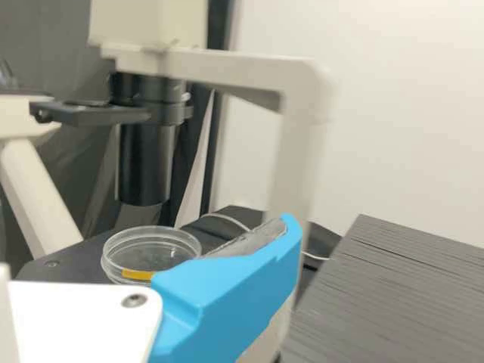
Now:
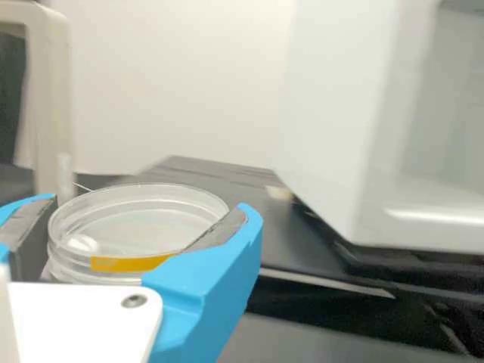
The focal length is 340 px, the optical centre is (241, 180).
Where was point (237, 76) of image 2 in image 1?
[478, 124]
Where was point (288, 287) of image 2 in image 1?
out of view
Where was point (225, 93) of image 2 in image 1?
[455, 146]
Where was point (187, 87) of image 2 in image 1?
[397, 135]
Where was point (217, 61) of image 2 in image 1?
[448, 103]
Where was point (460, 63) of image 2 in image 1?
out of view
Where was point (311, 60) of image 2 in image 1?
out of view
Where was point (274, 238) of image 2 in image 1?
out of view
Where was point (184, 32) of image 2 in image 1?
[403, 67]
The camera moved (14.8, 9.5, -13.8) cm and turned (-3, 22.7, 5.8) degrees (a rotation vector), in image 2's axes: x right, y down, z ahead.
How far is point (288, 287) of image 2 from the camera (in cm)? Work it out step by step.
Same point in image 1: out of view, so can't triangulate
Estimated depth ≈ 35.4 cm
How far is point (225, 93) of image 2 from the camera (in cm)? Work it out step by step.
Same point in image 1: (455, 146)
Lens distortion: small
Corrected for the turn = (455, 146) rotated by (3, -22.7, -5.8) degrees = (294, 121)
Shift in x = 294 - 225 = 69 px
Pixels from centre = 294 - 241 = 53 px
Depth = (focal length × move right - pixels from centre × move ahead) / shift = (340 × 14.8 - 53 × (-13.8)) / 69 = (5032 - (-731.4)) / 69 = 5763.4 / 69 = 83.5 cm
